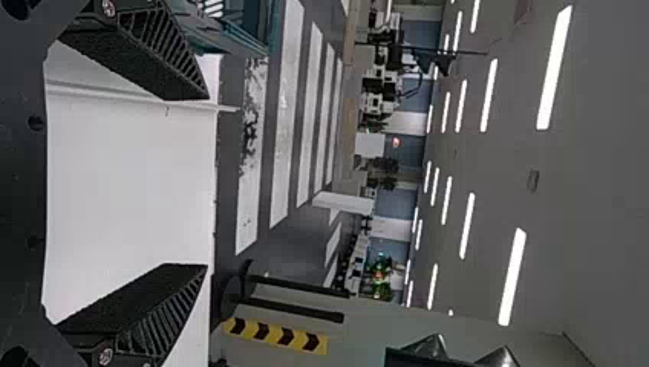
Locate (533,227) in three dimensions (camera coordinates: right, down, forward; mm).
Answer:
(2256, 489, 3563)

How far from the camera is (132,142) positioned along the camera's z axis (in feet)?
1.375

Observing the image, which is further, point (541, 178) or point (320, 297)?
point (541, 178)

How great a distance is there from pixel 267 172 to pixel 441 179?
7.668 metres

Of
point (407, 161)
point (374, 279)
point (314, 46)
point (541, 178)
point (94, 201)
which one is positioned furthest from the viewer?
point (407, 161)

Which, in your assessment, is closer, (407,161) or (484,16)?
(484,16)

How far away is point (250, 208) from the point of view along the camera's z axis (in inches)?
108.25

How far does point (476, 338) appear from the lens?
8.553 ft

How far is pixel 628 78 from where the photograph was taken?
7.901ft

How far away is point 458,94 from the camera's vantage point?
868.1 centimetres

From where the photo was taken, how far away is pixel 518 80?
4.618 metres

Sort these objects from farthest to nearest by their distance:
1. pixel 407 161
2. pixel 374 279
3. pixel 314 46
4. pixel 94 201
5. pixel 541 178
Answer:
pixel 407 161
pixel 374 279
pixel 314 46
pixel 541 178
pixel 94 201

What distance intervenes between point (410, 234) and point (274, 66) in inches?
507.41

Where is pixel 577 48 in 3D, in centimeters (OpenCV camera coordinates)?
(241.6, -128.1, 313.8)

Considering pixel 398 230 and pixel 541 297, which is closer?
pixel 541 297

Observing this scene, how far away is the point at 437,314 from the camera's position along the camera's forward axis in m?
2.891

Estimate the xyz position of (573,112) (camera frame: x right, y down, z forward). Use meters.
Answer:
(2.318, -0.651, 3.068)

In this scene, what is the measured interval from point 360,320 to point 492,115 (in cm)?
449.3

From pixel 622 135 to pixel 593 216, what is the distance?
25.37 inches

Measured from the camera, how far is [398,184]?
47.788ft

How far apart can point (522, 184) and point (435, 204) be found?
6069 mm

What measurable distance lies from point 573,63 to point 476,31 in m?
4.943

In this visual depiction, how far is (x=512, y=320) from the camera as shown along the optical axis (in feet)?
12.284
